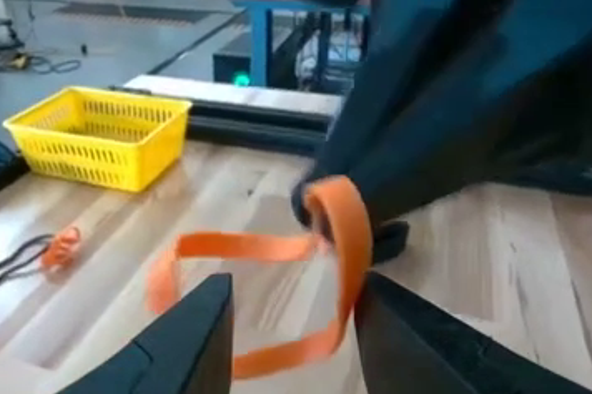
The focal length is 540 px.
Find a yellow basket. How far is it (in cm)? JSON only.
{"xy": [120, 157], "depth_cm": 48.3}
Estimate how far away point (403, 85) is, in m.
0.106
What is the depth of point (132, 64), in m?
3.635
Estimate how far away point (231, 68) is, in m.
2.061
